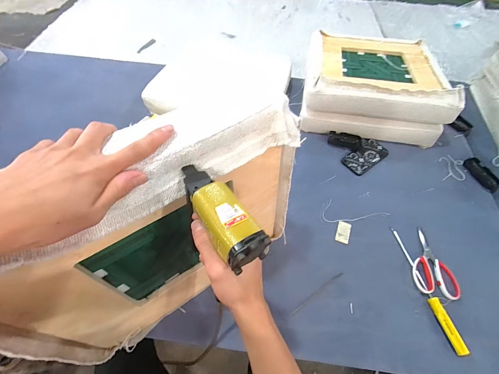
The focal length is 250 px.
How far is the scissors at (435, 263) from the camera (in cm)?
64.0
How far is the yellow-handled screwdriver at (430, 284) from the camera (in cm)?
60.1
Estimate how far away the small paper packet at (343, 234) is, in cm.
68.3
